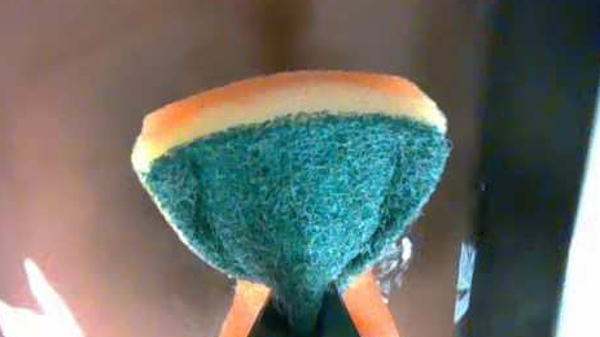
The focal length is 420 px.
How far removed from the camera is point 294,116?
2.63 inches

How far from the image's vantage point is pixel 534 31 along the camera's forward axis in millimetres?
103

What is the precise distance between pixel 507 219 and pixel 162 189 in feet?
0.323

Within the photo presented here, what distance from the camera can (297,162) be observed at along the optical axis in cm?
6.8

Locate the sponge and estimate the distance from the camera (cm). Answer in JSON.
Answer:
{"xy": [296, 192], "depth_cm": 7.1}

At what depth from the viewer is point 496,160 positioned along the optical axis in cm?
12.2

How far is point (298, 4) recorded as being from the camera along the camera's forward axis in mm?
109

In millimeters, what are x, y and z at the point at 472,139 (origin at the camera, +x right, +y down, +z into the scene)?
(52, -9, 125)

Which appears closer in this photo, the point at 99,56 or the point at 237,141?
the point at 237,141

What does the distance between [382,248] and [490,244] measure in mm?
65

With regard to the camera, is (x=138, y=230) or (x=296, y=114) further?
(x=138, y=230)

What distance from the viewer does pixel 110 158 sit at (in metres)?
0.119

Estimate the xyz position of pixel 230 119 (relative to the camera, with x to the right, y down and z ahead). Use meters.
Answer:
(-0.011, -0.008, 0.068)

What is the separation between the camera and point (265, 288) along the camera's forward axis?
8.6 centimetres

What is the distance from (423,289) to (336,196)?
85 mm

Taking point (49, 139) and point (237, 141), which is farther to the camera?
point (49, 139)

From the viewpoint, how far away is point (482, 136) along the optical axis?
0.124m

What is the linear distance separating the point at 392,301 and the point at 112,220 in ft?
0.303
